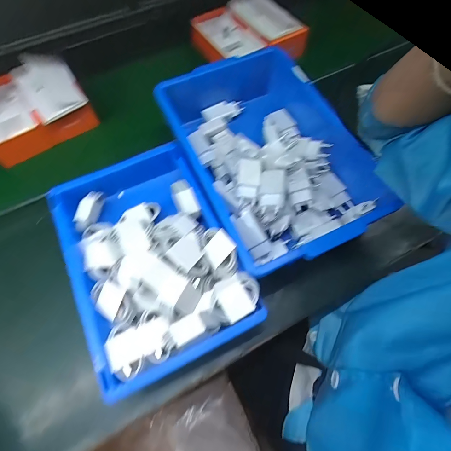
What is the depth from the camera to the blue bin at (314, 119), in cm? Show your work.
Edges: (225, 60), (328, 252)
True span parallel to the image plane ≈ 35.6 cm
Span in the image = √((328 − 225)² + (252 − 60)²) = 218 px
Focal length ≈ 280 px
Distance from the camera = focal length × true span / span in the image = 280 × 35.6 / 218 = 45.7 cm
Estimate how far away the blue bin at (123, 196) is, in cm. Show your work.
Edges: (83, 175), (185, 365)
True span parallel to the image plane ≈ 31.0 cm
Span in the image = √((185 − 83)² + (365 − 175)²) = 216 px
Distance from the camera = focal length × true span / span in the image = 280 × 31.0 / 216 = 40.2 cm
